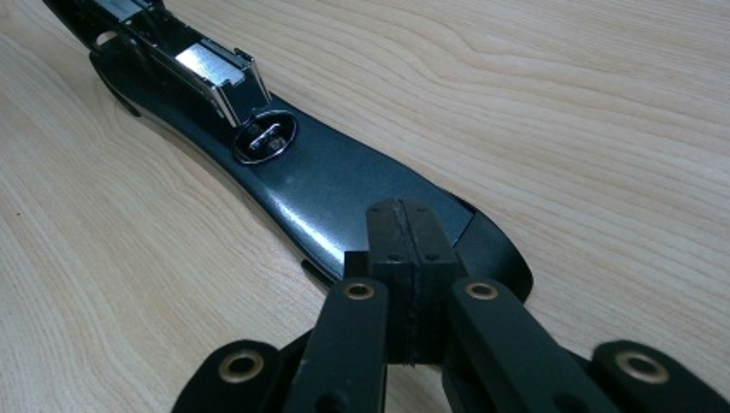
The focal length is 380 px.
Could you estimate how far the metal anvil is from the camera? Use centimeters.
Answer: Around 14.6 cm
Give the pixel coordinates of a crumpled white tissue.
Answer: Not visible
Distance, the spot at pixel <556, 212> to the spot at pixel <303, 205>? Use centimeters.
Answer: Around 8.8 cm
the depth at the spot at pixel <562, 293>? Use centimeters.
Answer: Around 11.6 cm
